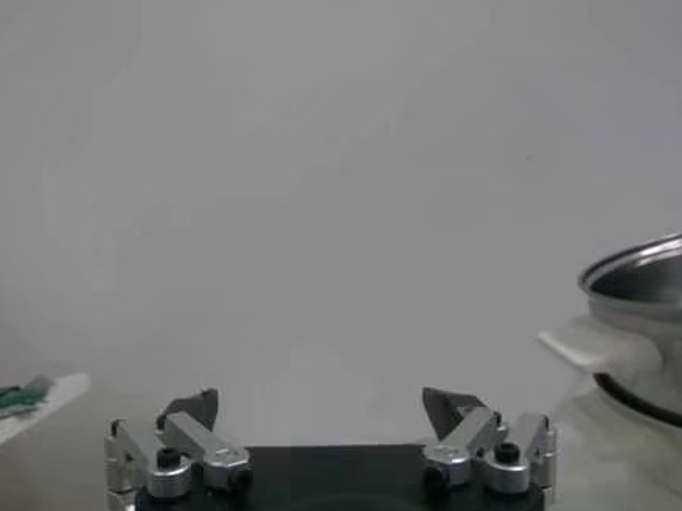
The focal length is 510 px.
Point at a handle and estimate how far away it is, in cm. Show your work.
Position in the image: (595, 347)
Endpoints: (550, 330), (653, 369)
Apparent size = √((653 − 550)² + (369 − 330)²) = 110 px
Real size ≈ 7.3 cm
Depth = focal length × real size ÷ apparent size = 510 × 7.3 ÷ 110 = 33.8 cm
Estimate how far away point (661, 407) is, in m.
0.307
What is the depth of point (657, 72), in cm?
57.0
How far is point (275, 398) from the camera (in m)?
0.696
